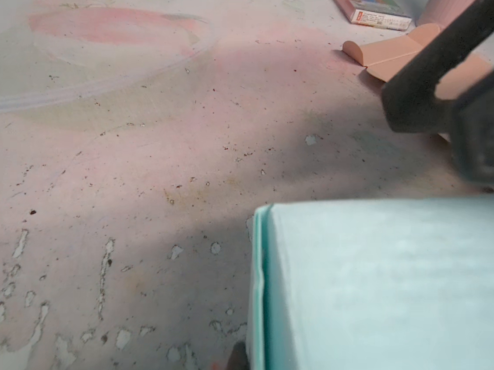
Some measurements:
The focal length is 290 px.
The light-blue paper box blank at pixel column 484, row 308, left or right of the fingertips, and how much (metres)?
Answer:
0.046 meters to the right
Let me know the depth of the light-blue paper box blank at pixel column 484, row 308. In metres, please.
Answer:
0.059 meters
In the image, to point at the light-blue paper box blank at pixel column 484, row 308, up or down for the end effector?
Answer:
up
